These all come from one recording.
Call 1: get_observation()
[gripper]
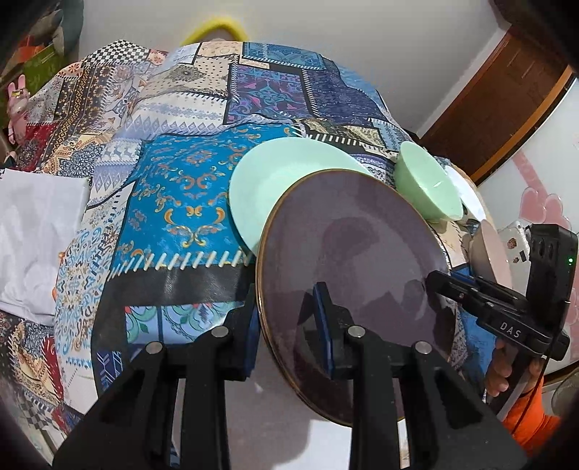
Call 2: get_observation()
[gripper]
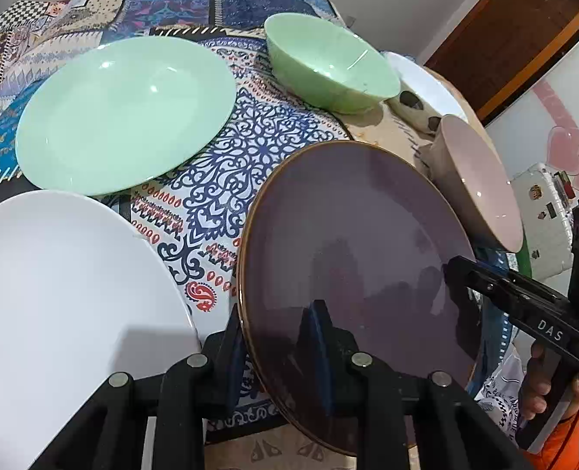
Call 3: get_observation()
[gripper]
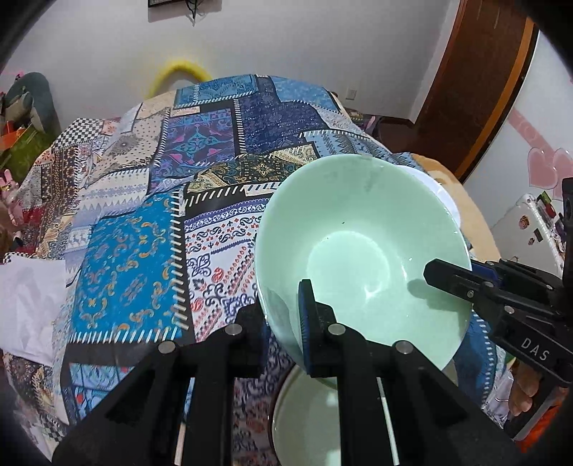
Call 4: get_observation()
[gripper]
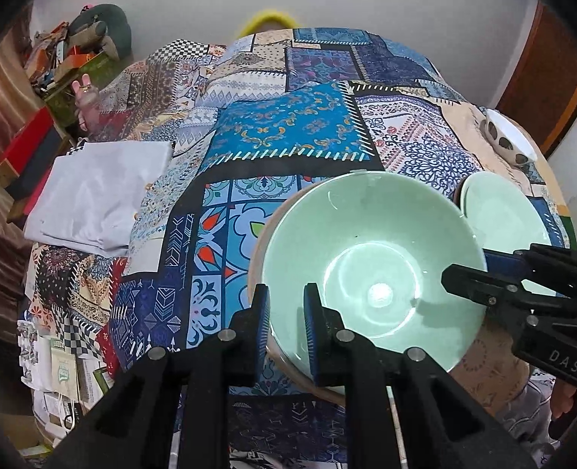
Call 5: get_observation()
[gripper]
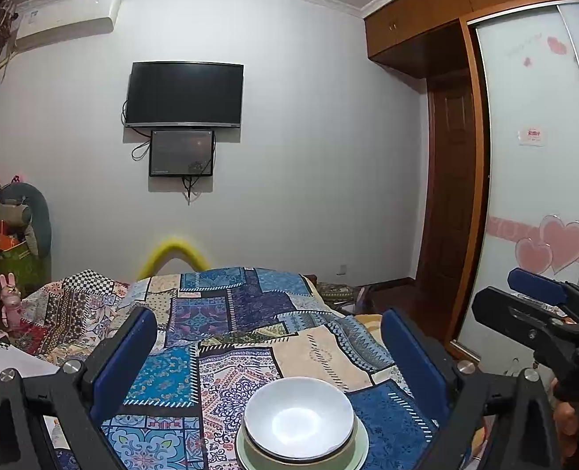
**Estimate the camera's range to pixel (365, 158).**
Pixel (365, 158) has a depth from the camera of 206.6 cm.

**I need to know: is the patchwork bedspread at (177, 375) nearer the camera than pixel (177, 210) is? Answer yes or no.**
Yes.

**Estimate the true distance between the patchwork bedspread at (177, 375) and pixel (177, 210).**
Measured point to point, the patchwork bedspread at (177, 375) and pixel (177, 210) are 132.7 cm apart.

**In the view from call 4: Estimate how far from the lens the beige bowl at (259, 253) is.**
The beige bowl at (259, 253) lies at roughly 14.0 cm from the camera.

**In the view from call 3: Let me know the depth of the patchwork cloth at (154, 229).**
The patchwork cloth at (154, 229) lies at roughly 25.1 cm from the camera.

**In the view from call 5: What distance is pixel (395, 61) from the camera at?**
Pixel (395, 61) is at a depth of 184.3 cm.

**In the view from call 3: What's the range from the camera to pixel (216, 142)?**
The z-distance from the camera to pixel (216, 142) is 47.4 cm.

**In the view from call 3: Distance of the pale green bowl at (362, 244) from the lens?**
By my estimate, the pale green bowl at (362, 244) is 16.6 cm from the camera.

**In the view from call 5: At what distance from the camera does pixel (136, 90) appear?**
From the lens, pixel (136, 90) is about 129.5 cm away.

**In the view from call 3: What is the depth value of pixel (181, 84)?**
The scene depth at pixel (181, 84) is 101.0 cm.

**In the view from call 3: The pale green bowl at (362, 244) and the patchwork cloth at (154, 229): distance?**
The pale green bowl at (362, 244) and the patchwork cloth at (154, 229) sit about 24.8 cm from each other.

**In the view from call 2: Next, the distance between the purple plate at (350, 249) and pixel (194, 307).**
The distance of the purple plate at (350, 249) from pixel (194, 307) is about 9.4 cm.

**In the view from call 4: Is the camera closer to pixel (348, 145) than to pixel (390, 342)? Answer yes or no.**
No.

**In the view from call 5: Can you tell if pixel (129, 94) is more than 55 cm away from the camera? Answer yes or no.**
Yes.

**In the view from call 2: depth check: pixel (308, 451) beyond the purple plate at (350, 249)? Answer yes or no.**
No.

